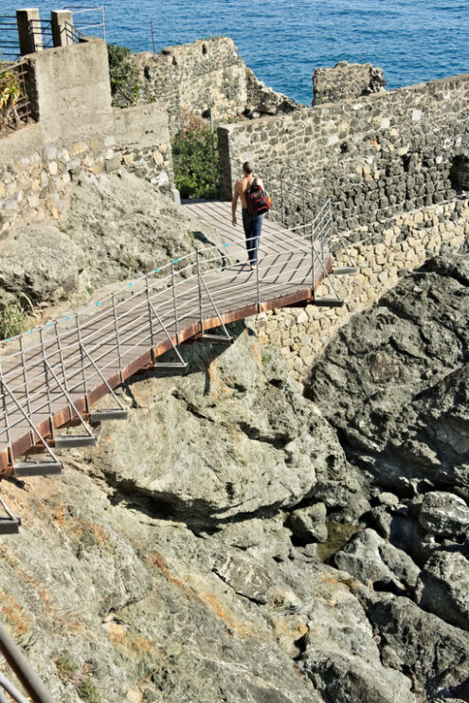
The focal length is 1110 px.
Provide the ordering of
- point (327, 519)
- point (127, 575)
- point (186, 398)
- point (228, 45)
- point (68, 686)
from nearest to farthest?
point (68, 686)
point (127, 575)
point (186, 398)
point (327, 519)
point (228, 45)

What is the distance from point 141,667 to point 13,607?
212 centimetres

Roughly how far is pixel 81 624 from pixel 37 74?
27.0ft

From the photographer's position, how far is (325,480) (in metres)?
20.7

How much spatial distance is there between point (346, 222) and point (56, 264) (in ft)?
26.9

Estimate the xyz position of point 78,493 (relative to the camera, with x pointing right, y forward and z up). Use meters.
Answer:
(-2.08, 14.72, -1.88)

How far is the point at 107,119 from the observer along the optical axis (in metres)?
17.9

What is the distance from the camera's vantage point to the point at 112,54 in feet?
94.2

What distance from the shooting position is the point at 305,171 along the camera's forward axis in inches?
837

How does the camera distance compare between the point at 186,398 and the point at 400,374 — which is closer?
the point at 186,398

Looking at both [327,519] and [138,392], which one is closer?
[138,392]

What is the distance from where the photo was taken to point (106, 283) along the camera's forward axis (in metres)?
16.8

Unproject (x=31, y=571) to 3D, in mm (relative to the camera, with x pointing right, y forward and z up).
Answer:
(-2343, 12805, -2546)

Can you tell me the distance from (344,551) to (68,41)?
32.5 ft

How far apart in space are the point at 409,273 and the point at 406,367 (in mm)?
2292

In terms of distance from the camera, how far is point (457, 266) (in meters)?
23.0

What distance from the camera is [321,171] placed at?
70.8 feet

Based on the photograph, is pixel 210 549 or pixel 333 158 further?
pixel 333 158

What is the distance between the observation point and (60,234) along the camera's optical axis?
16.3m

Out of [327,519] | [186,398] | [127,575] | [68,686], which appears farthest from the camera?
[327,519]

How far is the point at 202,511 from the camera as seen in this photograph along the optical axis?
17.6 m

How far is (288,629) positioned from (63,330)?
18.7 ft

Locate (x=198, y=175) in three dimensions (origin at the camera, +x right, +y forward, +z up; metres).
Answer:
(-0.70, 21.50, 3.41)
